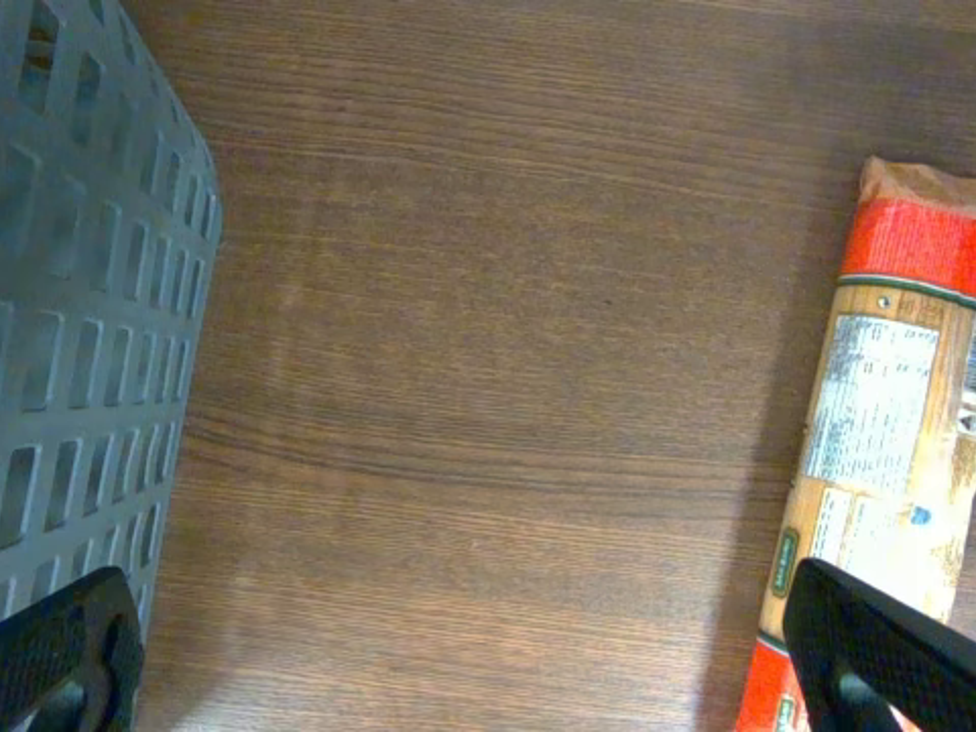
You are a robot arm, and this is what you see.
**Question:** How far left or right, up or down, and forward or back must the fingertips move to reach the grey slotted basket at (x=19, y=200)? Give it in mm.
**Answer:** 121 millimeters to the left, then 35 millimeters up, then 108 millimeters forward

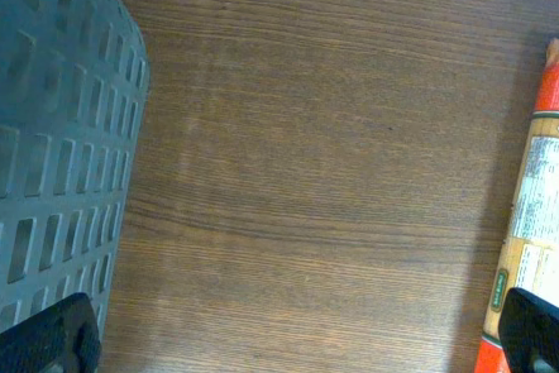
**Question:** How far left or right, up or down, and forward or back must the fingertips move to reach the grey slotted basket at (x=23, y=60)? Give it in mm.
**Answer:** 120 millimeters to the left, then 37 millimeters up, then 109 millimeters forward

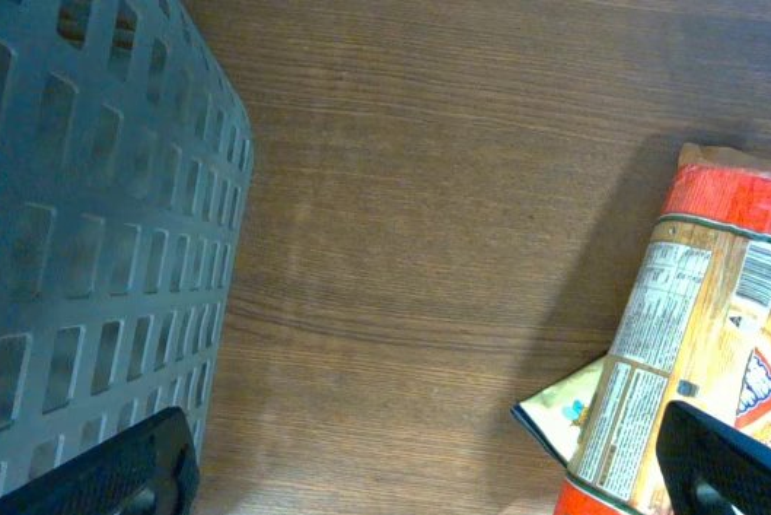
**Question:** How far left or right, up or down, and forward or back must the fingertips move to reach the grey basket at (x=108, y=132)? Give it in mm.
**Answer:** 111 millimeters to the left, then 42 millimeters up, then 95 millimeters forward

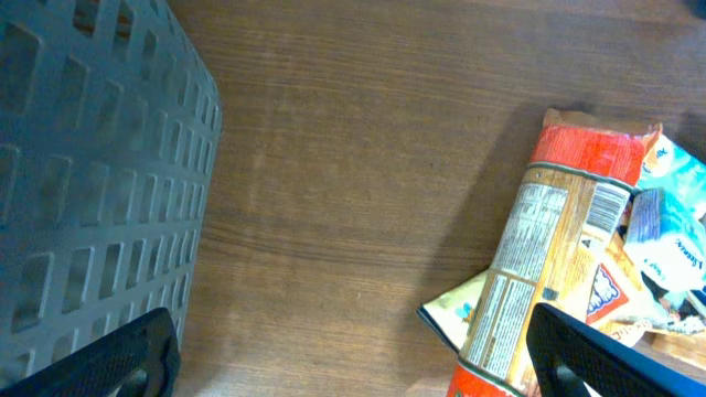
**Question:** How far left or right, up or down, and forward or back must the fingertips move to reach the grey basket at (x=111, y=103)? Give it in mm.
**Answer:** 111 millimeters to the left, then 40 millimeters up, then 95 millimeters forward

